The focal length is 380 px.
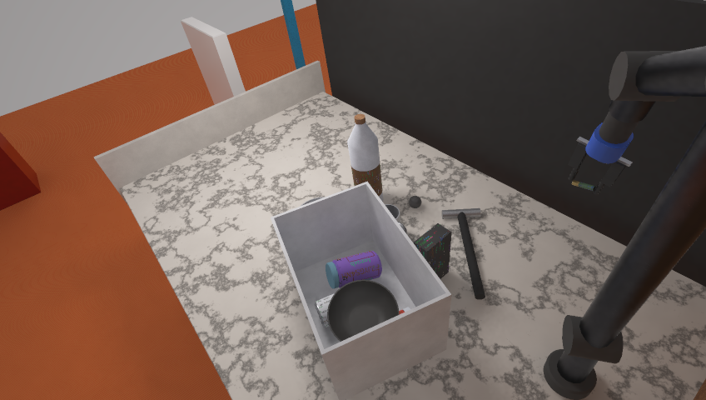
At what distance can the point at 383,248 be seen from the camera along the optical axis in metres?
1.041

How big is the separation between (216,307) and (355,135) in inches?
23.58

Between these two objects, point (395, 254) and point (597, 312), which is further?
point (395, 254)

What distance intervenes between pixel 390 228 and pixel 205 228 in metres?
0.668

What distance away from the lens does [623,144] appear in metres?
0.645

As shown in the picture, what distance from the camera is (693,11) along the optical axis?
714 mm

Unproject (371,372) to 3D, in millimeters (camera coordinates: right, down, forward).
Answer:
(38, 352, 777)

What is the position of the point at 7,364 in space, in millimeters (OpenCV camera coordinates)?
(-1598, 760, 1759)

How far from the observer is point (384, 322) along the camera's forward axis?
26.95 inches

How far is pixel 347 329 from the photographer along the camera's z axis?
0.866 m

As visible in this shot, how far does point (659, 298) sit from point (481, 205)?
47.8 centimetres

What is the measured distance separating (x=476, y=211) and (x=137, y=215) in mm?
1142

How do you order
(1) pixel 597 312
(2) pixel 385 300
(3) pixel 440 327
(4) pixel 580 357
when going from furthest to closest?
(2) pixel 385 300 → (3) pixel 440 327 → (4) pixel 580 357 → (1) pixel 597 312

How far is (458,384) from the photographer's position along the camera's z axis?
0.801m

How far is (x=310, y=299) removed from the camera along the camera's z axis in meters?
0.995

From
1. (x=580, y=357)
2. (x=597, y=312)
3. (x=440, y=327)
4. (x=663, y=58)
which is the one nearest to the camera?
(x=663, y=58)

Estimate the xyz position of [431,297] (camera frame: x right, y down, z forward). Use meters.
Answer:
(0.165, 0.204, 0.800)

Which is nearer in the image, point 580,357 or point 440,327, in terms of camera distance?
point 580,357

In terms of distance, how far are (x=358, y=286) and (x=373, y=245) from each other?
0.216 metres

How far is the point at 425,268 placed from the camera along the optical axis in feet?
2.530

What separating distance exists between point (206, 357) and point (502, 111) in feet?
5.051

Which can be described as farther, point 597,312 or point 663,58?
point 597,312

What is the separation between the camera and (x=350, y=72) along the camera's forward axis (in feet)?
5.591
